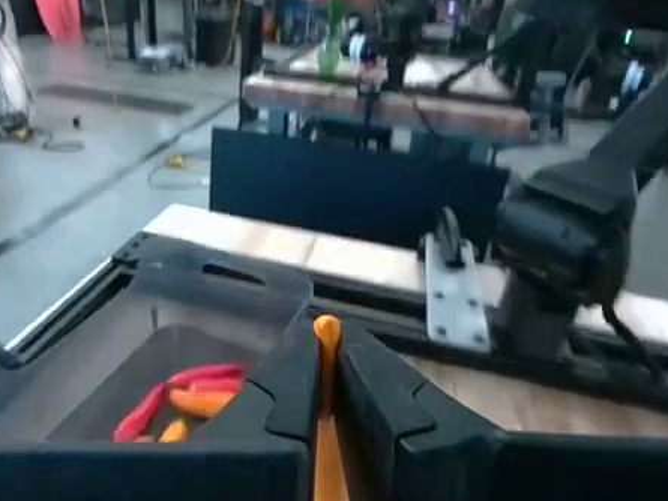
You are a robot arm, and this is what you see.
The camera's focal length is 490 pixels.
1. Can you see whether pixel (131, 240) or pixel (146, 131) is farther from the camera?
Pixel (146, 131).
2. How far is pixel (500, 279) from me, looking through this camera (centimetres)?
About 52.9 cm.
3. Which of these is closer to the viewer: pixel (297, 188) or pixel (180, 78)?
Pixel (297, 188).
